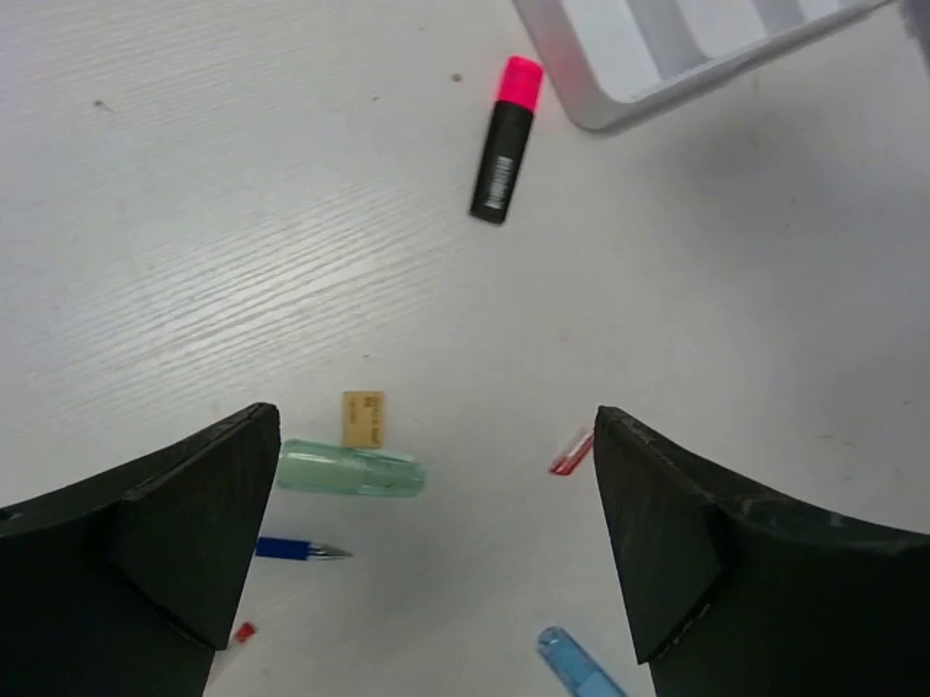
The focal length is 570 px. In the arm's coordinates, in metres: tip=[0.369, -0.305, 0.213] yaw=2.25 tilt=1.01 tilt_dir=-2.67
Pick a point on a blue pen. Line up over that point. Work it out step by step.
Blue pen: at (272, 548)
Spot straight below the gripper: (347, 412)
Error right in the image ≈ -0.039 m
Error up in the image ≈ -0.077 m
Image right, in the arm's axes = (cos(yaw), sin(yaw)) = (cos(2.25), sin(2.25)) = (-0.628, 0.778)
Image up, in the arm's axes = (-sin(yaw), cos(yaw)) = (-0.778, -0.628)
Move = error right × image right + error up × image up = -0.039 × (-0.628, 0.778) + (-0.077) × (-0.778, -0.628) = (0.084, 0.018) m
Target = tip + move = (0.369, -0.305) + (0.084, 0.018) = (0.453, -0.287) m
Length of the move = √(0.084² + 0.018²) = 0.086 m
Lined up to begin with (within 0.02 m)? 0.086 ≥ 0.02, so no
